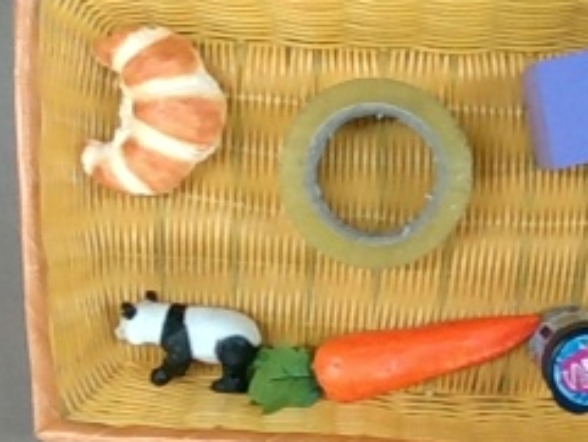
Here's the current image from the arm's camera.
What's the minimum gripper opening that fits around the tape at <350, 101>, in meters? I'd estimate 0.110 meters.
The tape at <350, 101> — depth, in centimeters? Estimated at 54.5 centimeters.
